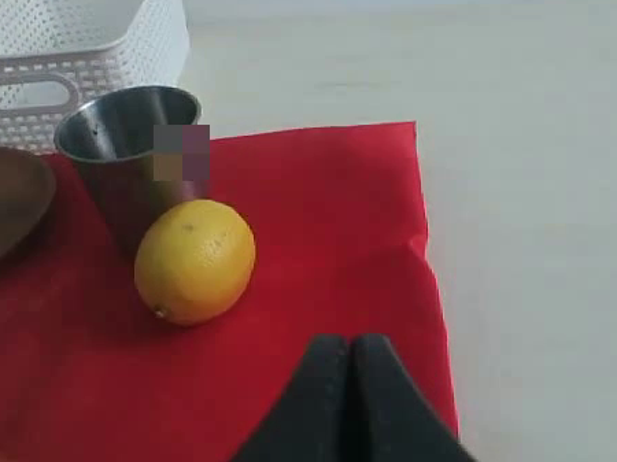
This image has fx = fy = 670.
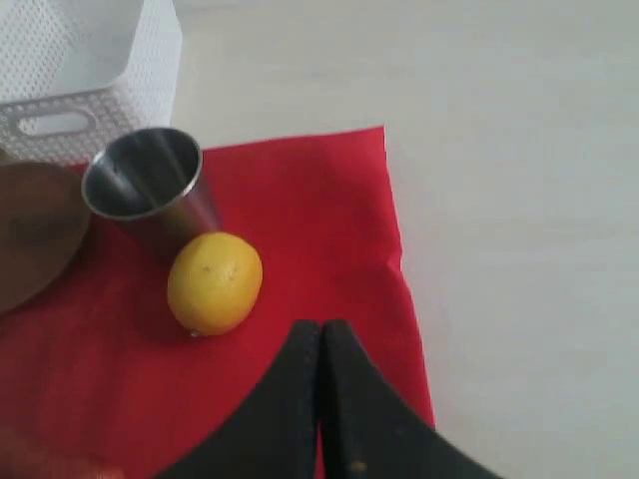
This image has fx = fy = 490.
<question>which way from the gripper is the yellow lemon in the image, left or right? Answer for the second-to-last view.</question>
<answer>Left.</answer>
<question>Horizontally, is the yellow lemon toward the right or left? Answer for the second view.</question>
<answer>Left.</answer>
